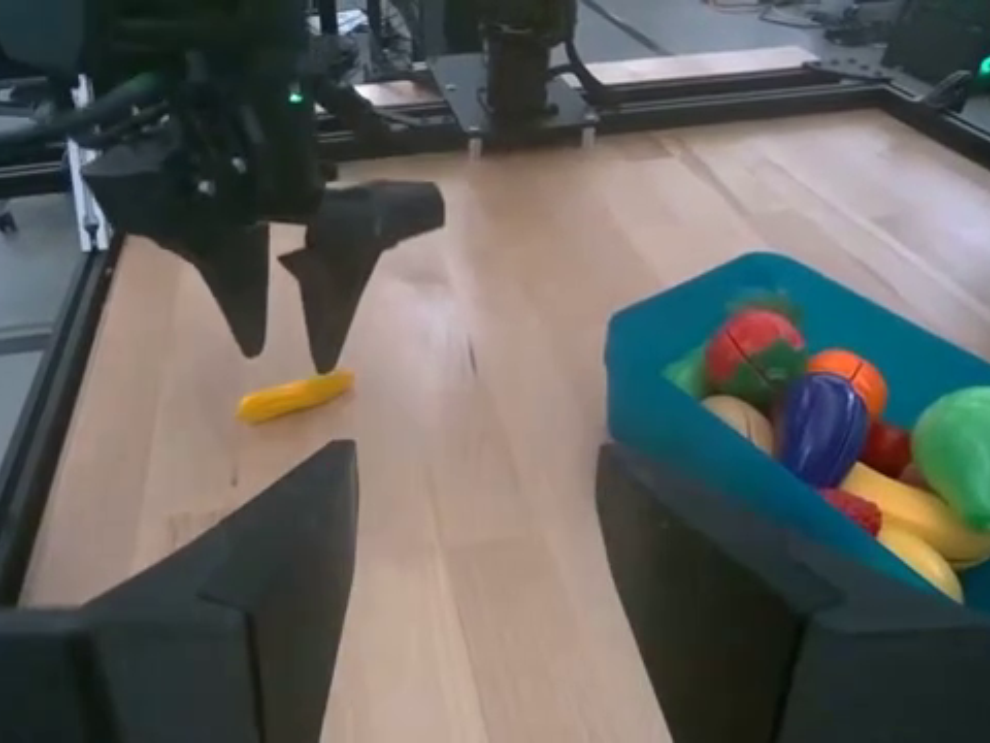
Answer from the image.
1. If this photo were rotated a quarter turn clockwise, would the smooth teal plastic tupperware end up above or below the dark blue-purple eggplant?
above
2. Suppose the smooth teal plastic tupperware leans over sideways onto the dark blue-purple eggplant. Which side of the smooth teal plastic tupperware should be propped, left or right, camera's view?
right
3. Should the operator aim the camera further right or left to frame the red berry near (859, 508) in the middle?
right
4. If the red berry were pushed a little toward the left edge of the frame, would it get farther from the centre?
no
